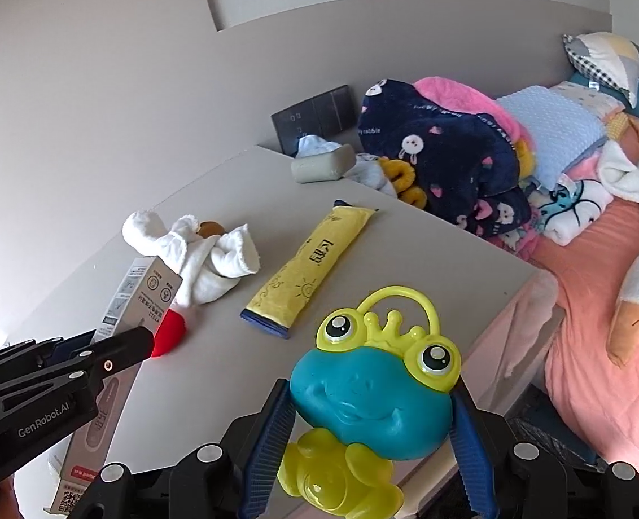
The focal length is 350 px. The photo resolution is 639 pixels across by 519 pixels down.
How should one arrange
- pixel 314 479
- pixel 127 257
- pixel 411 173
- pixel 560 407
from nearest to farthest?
pixel 314 479
pixel 127 257
pixel 411 173
pixel 560 407

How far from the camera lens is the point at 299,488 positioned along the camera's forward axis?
0.308ft

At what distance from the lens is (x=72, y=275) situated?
18.07 inches

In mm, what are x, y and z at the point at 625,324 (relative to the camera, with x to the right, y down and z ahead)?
(497, 92, 395)

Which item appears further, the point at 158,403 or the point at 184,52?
the point at 184,52

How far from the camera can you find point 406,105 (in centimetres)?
54.5

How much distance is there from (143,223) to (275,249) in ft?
0.449

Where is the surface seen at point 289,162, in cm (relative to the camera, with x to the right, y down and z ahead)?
(-4.5, -13.9, 48.5)

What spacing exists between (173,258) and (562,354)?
2.292 feet

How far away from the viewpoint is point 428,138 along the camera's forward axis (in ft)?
1.607

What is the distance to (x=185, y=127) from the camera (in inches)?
19.67

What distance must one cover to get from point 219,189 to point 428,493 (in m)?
0.550

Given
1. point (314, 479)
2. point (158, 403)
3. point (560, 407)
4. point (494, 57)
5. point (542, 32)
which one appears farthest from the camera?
point (542, 32)

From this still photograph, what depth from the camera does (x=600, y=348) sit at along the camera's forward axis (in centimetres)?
47.0

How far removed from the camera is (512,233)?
52.3 cm

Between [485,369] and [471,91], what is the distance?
520mm

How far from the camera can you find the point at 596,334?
0.474m

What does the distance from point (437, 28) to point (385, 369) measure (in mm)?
865

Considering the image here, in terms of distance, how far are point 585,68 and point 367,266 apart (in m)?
1.590

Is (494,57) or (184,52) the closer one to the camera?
(184,52)

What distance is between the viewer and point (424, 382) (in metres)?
0.095

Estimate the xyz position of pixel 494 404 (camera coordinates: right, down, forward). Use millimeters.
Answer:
(275, 229, 465)

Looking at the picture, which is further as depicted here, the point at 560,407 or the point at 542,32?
the point at 542,32
